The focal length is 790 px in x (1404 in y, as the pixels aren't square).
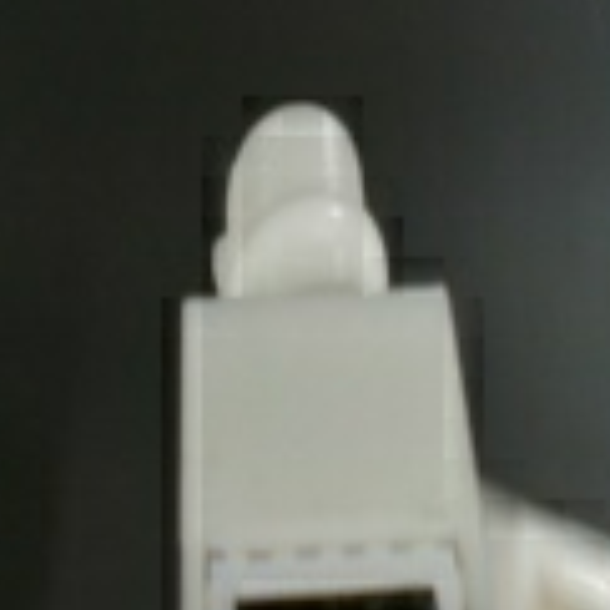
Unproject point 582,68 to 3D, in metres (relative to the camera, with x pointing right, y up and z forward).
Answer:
(0.089, 0.043, 0.260)

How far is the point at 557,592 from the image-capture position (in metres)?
0.257

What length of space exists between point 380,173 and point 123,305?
8.2 centimetres

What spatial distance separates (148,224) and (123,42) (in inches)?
1.20

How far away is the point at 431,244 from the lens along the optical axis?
25.2cm

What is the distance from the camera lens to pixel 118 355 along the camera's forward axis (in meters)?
0.235

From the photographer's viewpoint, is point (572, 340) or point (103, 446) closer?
point (103, 446)

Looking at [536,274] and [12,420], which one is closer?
[12,420]

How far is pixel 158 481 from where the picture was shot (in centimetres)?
23.8

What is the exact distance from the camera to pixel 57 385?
0.232 meters

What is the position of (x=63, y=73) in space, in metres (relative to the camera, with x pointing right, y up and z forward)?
(-0.070, 0.038, 0.231)

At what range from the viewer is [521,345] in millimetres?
258

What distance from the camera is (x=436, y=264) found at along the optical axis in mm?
252

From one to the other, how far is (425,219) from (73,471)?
4.58 inches

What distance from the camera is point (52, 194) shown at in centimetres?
23.1

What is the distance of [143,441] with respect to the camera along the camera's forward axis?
0.776 feet

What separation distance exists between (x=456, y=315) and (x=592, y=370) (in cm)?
4.8

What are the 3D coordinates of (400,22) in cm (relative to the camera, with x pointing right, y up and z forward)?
(3.0, 4.9, 24.9)

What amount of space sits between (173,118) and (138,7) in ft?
0.067

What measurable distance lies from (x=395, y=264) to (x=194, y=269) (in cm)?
6.3

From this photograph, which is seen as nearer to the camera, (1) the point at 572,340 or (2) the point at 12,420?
(2) the point at 12,420
